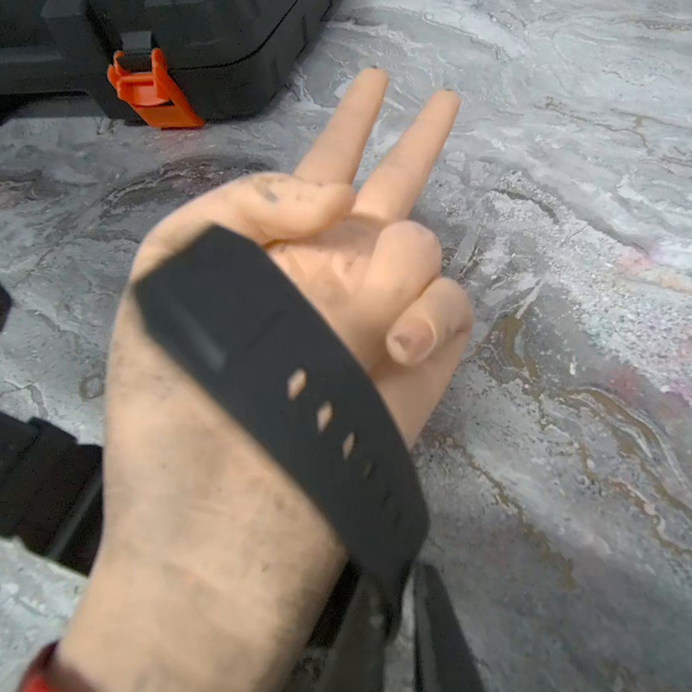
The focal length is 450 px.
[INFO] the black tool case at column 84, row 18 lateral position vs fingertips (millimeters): left 193
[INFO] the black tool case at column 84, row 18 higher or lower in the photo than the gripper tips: higher
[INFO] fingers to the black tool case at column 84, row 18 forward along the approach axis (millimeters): 250
